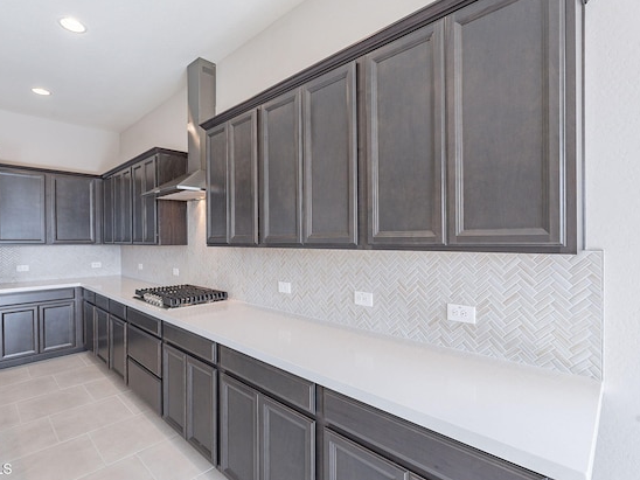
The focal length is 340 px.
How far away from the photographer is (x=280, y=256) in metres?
2.54

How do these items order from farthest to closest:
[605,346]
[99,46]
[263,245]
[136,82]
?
[136,82] → [99,46] → [263,245] → [605,346]

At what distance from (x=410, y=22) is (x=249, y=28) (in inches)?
67.6

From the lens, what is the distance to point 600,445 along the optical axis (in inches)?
52.0

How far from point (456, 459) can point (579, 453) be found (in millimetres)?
312

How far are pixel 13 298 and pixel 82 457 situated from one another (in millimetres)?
2512

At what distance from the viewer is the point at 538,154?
1144 millimetres

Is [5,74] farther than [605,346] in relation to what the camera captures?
Yes

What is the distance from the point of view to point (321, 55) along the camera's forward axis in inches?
89.7

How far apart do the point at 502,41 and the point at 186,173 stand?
297 centimetres

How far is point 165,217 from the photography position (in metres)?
3.46

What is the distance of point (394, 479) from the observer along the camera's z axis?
1196 mm

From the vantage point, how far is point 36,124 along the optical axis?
4337 millimetres

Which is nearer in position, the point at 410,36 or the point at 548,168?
the point at 548,168

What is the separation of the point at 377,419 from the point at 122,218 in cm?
393

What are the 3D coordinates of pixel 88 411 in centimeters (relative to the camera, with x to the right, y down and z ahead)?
(-198, 146, 279)

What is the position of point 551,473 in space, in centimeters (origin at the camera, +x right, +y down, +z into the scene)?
(57, 58, 87)

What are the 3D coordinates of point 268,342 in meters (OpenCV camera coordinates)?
(-0.28, 0.55, 1.81)

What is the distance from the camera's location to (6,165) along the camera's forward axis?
3.74 metres

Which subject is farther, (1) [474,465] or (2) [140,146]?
(2) [140,146]

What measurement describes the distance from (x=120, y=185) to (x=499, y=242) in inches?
166

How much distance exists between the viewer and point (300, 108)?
189 cm

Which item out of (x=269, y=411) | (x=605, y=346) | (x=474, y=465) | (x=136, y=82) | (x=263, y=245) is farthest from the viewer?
(x=136, y=82)
